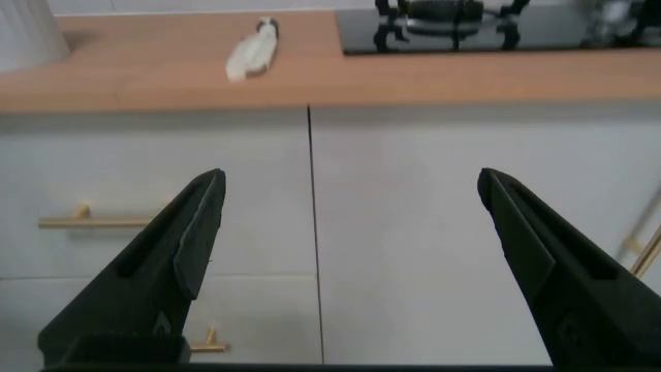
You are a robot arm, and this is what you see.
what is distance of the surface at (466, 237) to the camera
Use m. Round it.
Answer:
0.40
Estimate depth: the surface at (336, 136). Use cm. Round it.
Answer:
31
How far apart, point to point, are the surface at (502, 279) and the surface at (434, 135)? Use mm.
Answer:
263
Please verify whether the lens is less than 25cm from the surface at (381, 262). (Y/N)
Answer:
N
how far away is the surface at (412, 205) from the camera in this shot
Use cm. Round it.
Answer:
37
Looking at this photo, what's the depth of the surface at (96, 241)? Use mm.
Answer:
383
